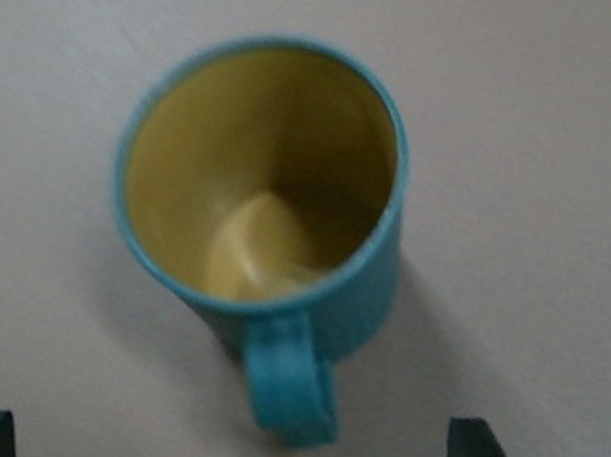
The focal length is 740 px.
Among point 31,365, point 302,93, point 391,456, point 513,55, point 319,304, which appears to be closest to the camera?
point 319,304

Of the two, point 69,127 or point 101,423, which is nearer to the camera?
point 101,423

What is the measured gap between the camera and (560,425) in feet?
0.838

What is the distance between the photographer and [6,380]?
283mm

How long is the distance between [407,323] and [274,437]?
6.3cm

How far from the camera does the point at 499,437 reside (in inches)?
10.09

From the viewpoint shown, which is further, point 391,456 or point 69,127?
point 69,127

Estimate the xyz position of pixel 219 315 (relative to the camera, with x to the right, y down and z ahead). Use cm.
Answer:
(-2.3, 2.3, 19.4)

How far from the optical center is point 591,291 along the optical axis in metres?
0.271

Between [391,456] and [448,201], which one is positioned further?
[448,201]

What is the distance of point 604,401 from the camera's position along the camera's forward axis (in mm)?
257

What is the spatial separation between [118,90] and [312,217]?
0.111 metres

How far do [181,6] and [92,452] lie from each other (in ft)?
0.662

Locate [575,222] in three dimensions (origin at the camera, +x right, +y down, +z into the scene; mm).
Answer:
(102, -2, 281)

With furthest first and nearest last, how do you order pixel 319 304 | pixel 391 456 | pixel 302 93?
pixel 391 456, pixel 302 93, pixel 319 304

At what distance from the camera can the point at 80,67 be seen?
336 millimetres

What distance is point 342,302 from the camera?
0.660 ft

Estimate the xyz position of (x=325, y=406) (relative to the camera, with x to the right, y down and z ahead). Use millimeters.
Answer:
(5, 47, 199)

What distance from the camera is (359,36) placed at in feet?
1.064

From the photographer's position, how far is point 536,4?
0.320 meters

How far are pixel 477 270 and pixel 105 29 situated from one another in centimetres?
20.4

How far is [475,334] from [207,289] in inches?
3.95

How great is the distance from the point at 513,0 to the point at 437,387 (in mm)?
173
